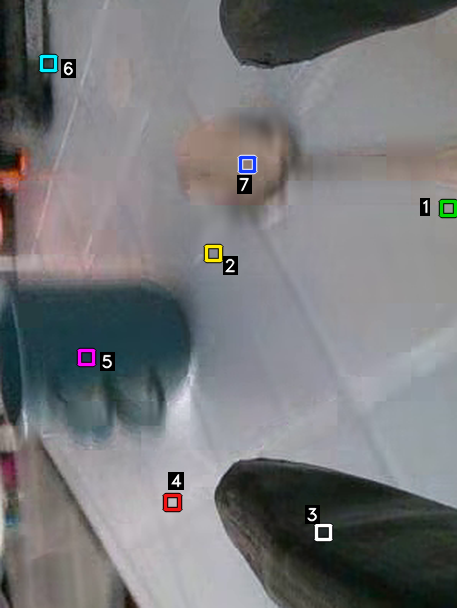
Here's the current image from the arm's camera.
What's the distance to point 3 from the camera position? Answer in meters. It's 0.074 meters away.
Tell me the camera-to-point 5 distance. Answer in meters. It's 0.287 meters away.
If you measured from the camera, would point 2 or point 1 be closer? Point 1 is nearer.
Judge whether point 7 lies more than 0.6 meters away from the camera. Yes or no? No
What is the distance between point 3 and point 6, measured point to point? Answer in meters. Straight line: 0.540 meters.
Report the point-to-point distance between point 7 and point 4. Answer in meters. Roughly 0.218 meters.
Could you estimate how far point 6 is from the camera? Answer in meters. Somewhere near 0.530 meters.
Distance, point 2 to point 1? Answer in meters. My estimate is 0.140 meters.
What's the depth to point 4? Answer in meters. That's 0.371 meters.
